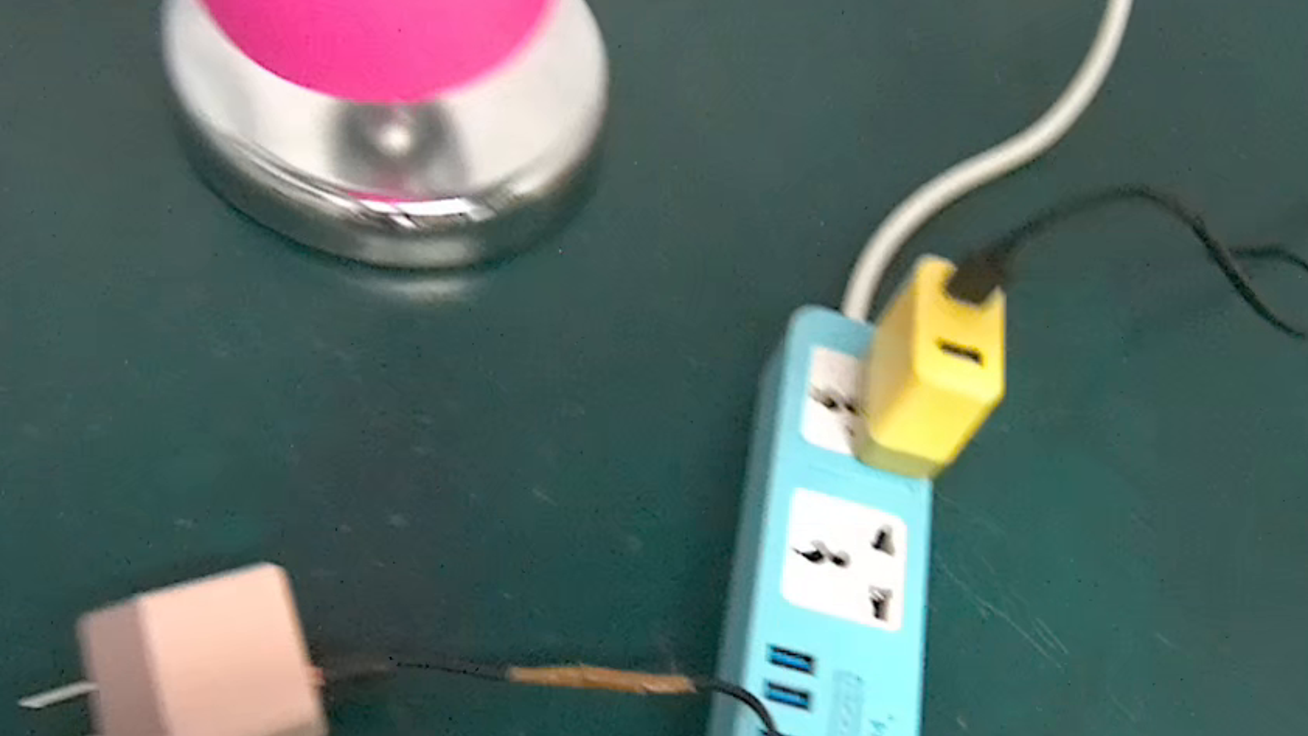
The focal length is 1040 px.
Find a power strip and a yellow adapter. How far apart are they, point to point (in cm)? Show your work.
Power strip: pixel (827, 572), depth ~ 28.4 cm
Yellow adapter: pixel (942, 339), depth ~ 27.2 cm
Difference across the image ~ 6.4 cm
Depth difference = 28.4 - 27.2 = 1.2 cm
Distance = sqrt(difference across the image**2 + depth difference**2) = sqrt(6.4**2 + 1.2**2) = 6.5 cm
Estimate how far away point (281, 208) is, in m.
0.319
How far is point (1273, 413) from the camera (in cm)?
39.4
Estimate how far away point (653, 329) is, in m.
0.344
